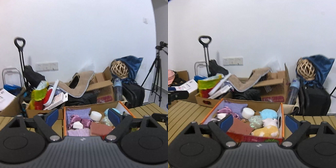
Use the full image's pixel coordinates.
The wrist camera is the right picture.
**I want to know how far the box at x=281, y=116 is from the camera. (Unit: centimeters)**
I'd estimate 37.7 centimeters.

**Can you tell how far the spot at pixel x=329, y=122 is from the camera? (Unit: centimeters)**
I'd say 36.3 centimeters.

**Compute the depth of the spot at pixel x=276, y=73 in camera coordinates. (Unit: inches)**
About 35.3 inches from the camera.

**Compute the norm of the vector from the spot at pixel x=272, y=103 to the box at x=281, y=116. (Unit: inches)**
Estimated: 4.4 inches.

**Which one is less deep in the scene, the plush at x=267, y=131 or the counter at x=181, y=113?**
the plush

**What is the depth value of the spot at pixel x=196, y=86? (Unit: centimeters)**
The spot at pixel x=196, y=86 sits about 96.3 centimeters away.

